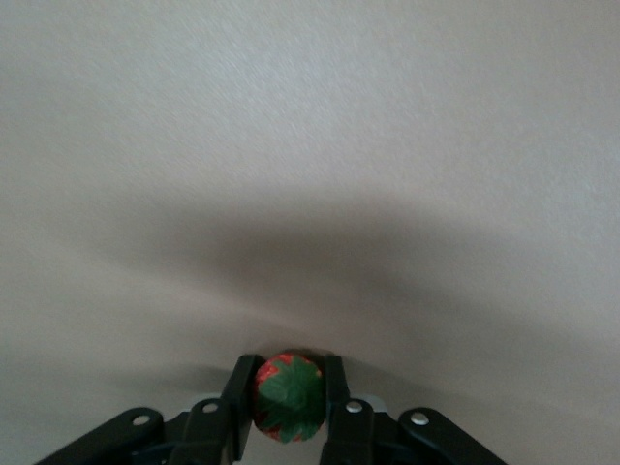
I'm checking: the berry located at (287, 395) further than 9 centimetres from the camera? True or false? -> true
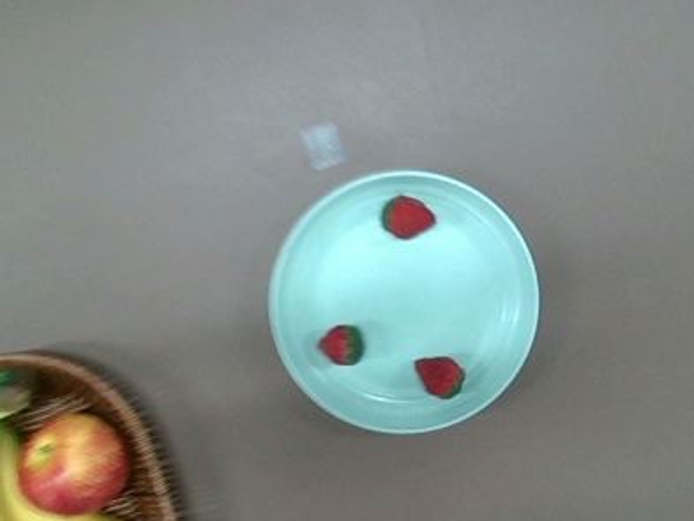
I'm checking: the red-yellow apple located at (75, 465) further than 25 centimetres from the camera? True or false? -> true
